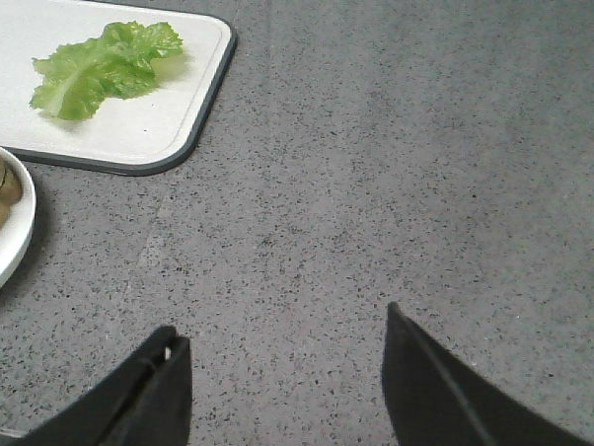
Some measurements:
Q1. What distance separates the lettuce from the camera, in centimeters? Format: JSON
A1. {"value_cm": 43.4}

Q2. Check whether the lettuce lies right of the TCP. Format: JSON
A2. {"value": false}

